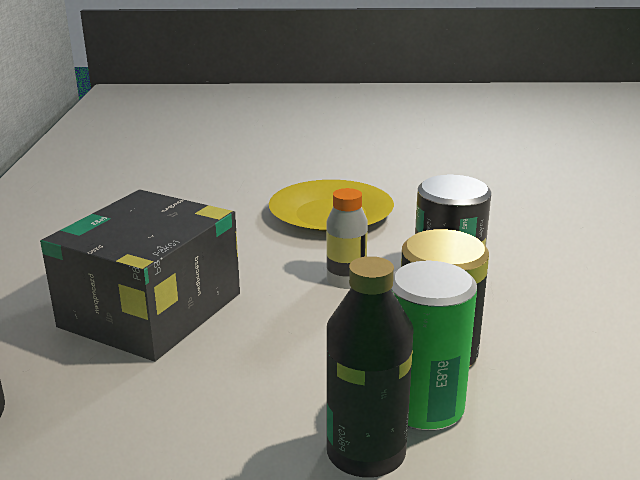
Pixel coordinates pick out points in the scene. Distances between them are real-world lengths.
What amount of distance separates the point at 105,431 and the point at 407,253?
28.5 centimetres

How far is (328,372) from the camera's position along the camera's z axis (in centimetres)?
54.1

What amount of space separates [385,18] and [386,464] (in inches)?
44.09

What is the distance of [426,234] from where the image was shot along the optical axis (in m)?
0.669

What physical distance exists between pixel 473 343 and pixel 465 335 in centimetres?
9.8

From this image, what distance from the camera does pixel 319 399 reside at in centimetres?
63.8

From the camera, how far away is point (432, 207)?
74.9 centimetres

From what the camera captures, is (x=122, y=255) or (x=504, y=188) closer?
(x=122, y=255)

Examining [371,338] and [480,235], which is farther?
[480,235]

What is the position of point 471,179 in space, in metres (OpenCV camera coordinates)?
(0.157, -0.063, 0.785)

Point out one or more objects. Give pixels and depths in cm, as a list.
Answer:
- can (437, 339): 55.9 cm
- box (142, 271): 64.5 cm

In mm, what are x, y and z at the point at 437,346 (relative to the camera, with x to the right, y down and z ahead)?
(87, 79, 562)

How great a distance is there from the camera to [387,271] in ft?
1.663

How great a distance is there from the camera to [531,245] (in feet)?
2.929

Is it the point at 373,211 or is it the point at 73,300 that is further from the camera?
the point at 373,211

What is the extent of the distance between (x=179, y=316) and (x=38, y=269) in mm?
234

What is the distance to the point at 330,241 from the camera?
0.789 meters

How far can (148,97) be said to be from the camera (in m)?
1.466
